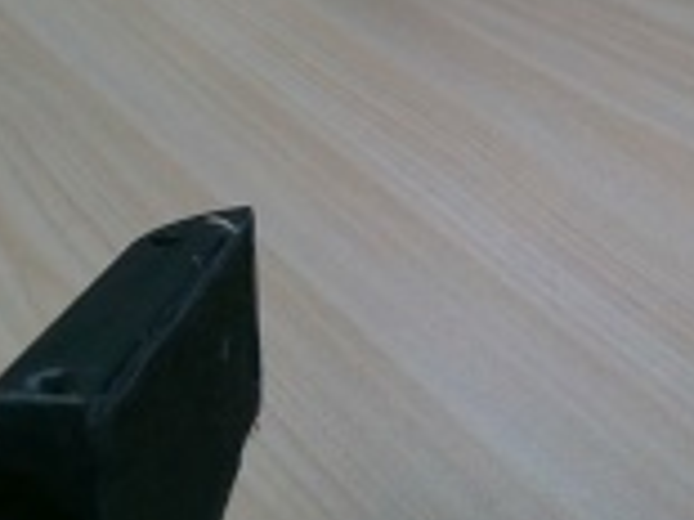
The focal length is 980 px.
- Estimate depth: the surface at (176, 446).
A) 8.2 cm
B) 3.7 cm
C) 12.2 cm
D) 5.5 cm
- A) 8.2 cm
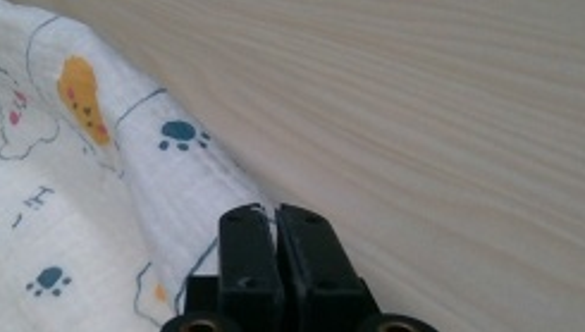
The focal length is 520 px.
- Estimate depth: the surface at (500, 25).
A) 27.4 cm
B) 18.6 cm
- A) 27.4 cm
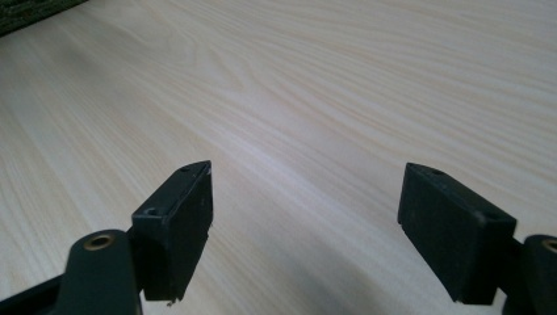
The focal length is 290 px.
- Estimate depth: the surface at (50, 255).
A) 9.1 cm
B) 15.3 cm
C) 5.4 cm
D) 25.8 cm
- B) 15.3 cm
